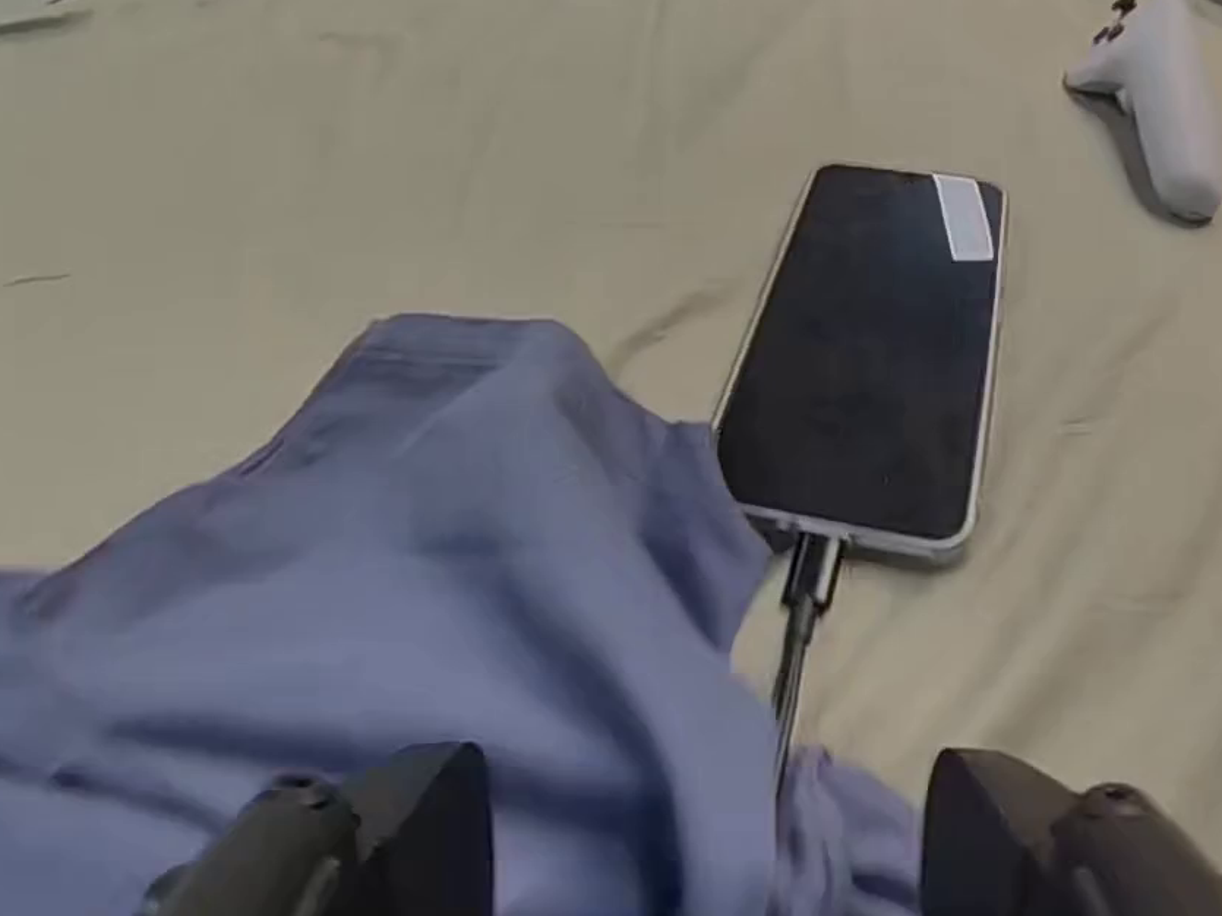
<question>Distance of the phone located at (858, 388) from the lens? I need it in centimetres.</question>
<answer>22.7</answer>
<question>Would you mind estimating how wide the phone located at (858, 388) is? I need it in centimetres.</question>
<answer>7.2</answer>
